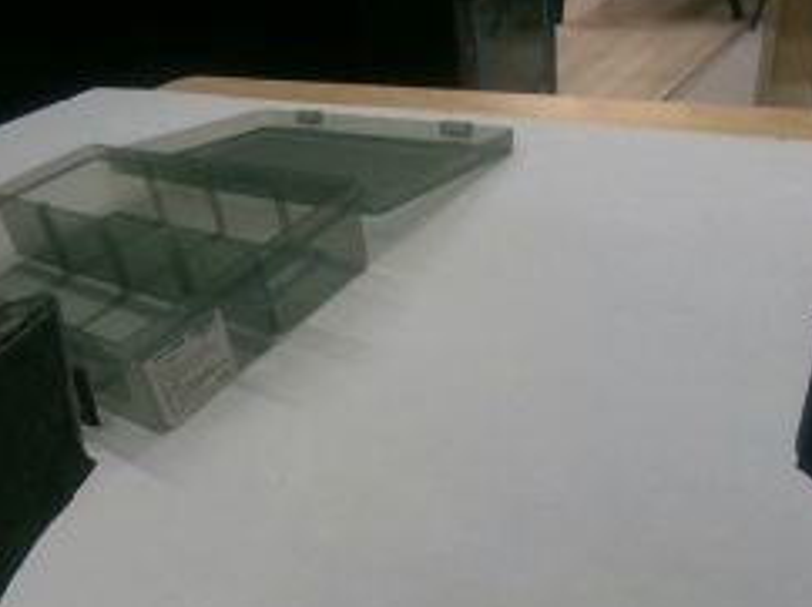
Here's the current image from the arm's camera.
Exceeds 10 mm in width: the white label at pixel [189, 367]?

yes

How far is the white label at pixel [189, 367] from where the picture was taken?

approx. 255 mm

